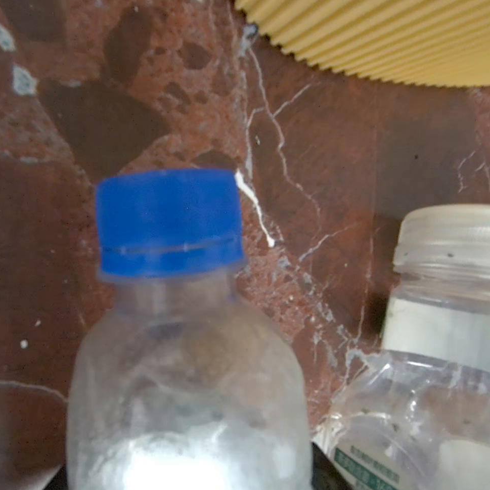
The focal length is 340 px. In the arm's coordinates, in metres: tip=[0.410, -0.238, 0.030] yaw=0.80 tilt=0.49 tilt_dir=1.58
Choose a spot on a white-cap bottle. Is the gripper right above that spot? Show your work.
White-cap bottle: at (440, 440)
Where the gripper would land: (174, 429)
Gap right in the picture: about 0.067 m
Gap up in the picture: about 0.005 m, ignoring height (the point only appears below the landing spot because of the viewpoint)
Picture right, in the arm's axes = (cos(yaw), sin(yaw)) = (cos(0.80), sin(0.80)) = (0.697, 0.717)
Picture up, in the arm's axes = (-sin(yaw), cos(yaw)) = (-0.717, 0.697)
Move = gap right * picture right + gap up * picture up = 0.067 * (0.697, 0.717) + 0.005 * (-0.717, 0.697) = (0.043, 0.052) m
New position = tip + move = (0.410, -0.238) + (0.043, 0.052) = (0.453, -0.186) m
Distance to move = sqrt(0.043^2 + 0.052^2) = 0.067 m
Lined up (within 0.02 m)? 0.067 >= 0.02, so no
